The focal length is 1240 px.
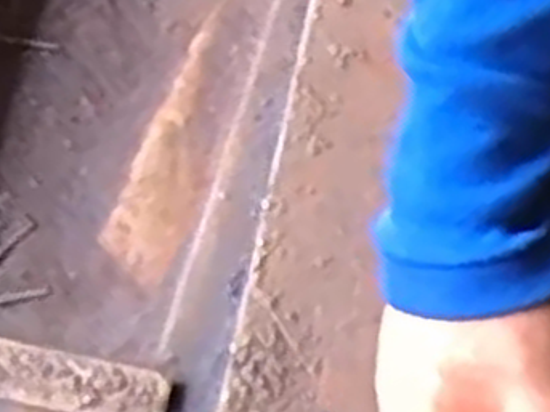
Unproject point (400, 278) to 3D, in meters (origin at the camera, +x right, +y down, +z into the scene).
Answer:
(0.040, 0.023, 0.393)

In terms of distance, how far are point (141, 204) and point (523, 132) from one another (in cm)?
27.7

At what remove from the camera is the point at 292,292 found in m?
0.56

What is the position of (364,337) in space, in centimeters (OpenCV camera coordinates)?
(4.0, 5.9, 55.6)

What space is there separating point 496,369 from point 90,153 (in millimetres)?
321

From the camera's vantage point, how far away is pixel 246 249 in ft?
1.94

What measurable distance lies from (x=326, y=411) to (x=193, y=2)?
24.4cm

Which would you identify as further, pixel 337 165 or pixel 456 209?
pixel 337 165

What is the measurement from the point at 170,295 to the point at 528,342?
0.26 meters

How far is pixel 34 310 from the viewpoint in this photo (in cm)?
61.5

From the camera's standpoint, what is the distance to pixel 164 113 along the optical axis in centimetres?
63.1

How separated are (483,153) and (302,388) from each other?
8.03 inches

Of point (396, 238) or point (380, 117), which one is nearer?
point (396, 238)

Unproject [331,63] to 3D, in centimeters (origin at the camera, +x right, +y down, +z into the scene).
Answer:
(2.7, -6.9, 60.1)

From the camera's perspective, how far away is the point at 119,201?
628 mm

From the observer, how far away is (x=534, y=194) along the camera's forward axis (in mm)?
381

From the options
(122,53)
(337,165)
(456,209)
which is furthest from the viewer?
(122,53)

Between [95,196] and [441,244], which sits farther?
[95,196]

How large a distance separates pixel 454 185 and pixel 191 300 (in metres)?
0.23

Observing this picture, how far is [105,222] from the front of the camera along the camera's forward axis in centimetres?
62.8

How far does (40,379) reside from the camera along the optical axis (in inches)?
22.75

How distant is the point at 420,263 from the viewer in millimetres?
381

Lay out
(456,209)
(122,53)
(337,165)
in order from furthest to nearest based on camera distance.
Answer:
(122,53) > (337,165) > (456,209)
